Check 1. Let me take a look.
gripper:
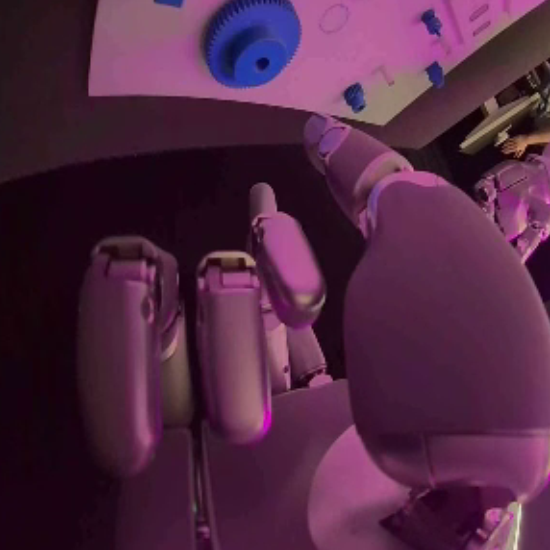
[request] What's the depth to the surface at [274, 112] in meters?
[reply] 0.243 m
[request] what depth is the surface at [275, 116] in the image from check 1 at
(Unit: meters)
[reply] 0.252 m
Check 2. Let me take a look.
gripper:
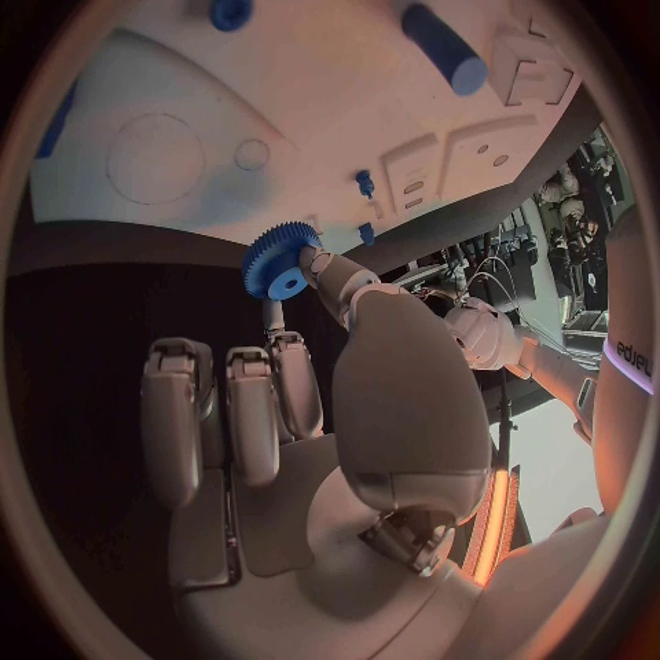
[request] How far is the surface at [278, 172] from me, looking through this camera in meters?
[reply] 0.120 m
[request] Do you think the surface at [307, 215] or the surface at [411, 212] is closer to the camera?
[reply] the surface at [307, 215]
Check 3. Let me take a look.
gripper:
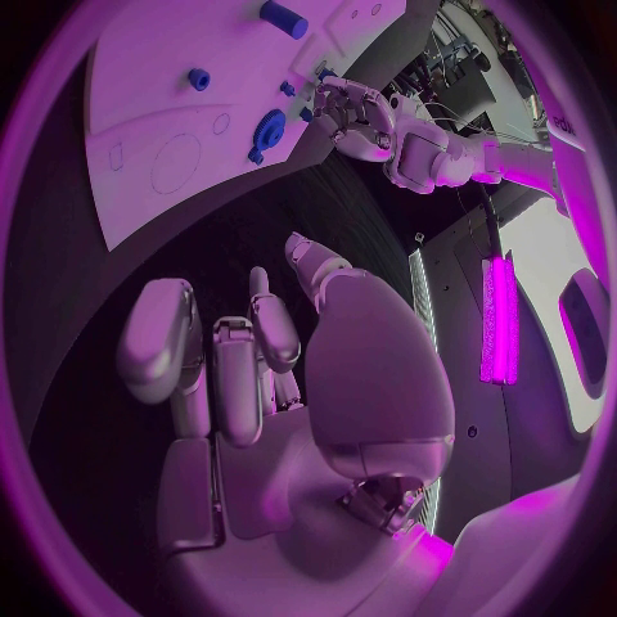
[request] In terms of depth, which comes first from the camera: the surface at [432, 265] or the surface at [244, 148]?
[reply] the surface at [244, 148]
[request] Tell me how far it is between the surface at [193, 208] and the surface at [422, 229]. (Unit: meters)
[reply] 2.871 m
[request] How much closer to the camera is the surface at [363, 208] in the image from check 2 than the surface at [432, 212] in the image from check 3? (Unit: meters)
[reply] 1.776 m
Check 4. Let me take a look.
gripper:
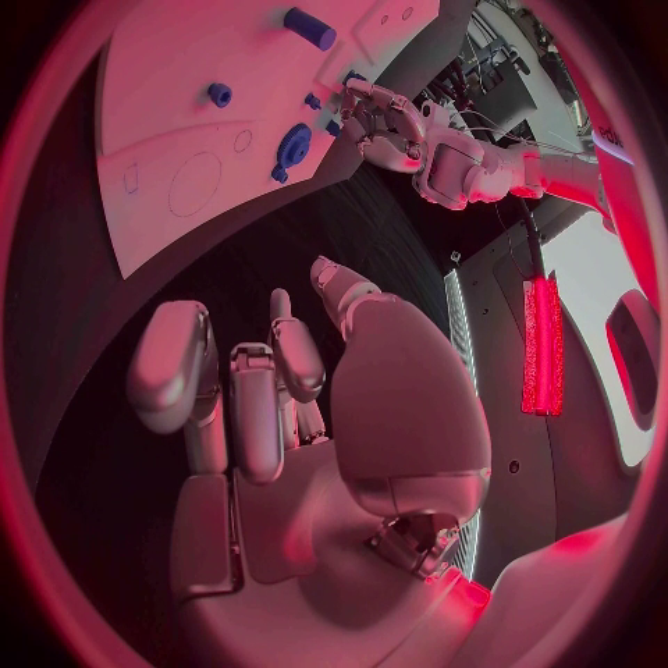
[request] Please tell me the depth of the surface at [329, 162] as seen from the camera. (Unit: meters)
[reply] 0.403 m
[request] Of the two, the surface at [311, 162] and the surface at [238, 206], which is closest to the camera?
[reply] the surface at [238, 206]
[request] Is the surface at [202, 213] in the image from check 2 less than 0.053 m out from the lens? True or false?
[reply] false
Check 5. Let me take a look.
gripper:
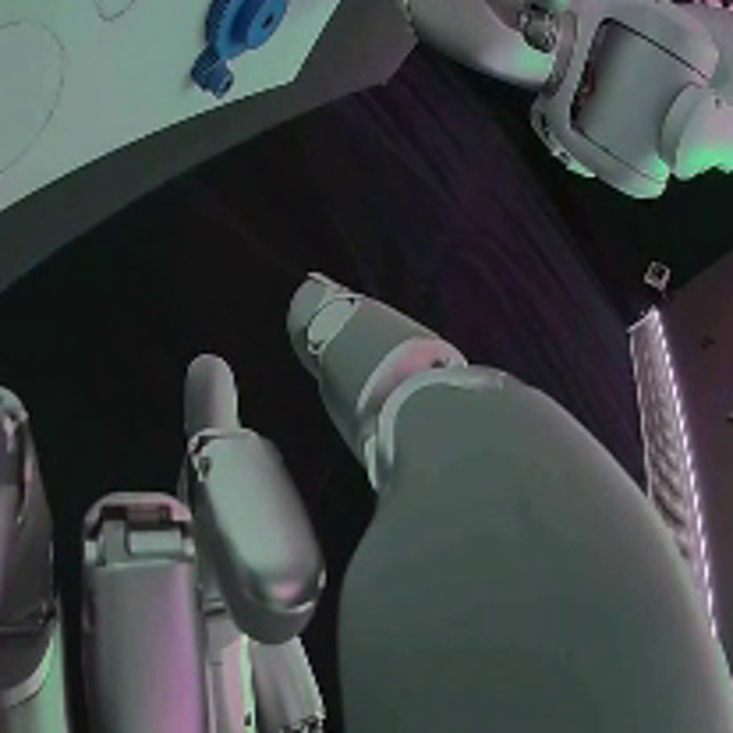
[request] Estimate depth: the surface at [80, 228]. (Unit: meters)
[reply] 0.291 m
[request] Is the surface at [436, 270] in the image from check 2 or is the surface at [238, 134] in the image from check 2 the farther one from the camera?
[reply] the surface at [436, 270] in the image from check 2
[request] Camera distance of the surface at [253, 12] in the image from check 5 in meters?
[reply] 0.246 m
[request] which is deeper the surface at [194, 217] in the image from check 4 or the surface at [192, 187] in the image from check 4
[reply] the surface at [194, 217] in the image from check 4
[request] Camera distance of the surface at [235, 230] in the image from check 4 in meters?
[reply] 0.293 m
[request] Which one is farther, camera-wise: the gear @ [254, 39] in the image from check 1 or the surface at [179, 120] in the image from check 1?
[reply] the surface at [179, 120] in the image from check 1
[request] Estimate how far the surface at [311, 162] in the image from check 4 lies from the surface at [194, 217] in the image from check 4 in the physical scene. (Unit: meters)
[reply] 0.260 m
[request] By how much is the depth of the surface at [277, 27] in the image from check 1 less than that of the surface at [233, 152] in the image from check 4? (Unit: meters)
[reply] 0.026 m
